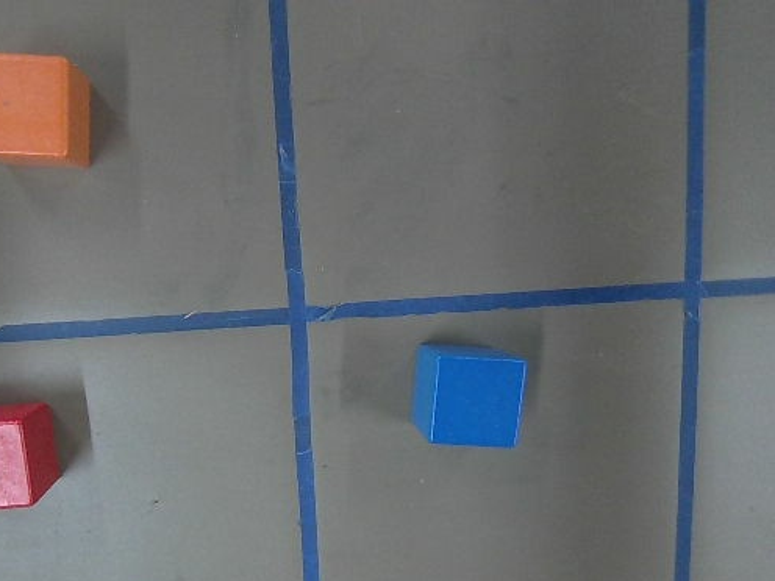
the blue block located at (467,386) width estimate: 6.1 centimetres
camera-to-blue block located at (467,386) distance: 38.6 centimetres
